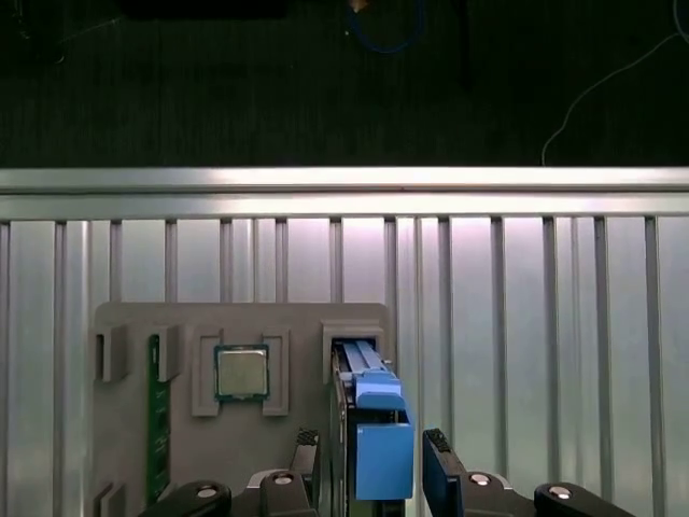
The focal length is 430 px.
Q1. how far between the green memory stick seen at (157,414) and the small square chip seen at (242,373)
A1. Close to 2.4 inches.

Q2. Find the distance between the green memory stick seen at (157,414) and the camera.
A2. About 10.8 inches from the camera.

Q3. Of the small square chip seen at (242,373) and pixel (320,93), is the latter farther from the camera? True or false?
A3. True

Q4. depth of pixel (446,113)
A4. About 45.5 inches.

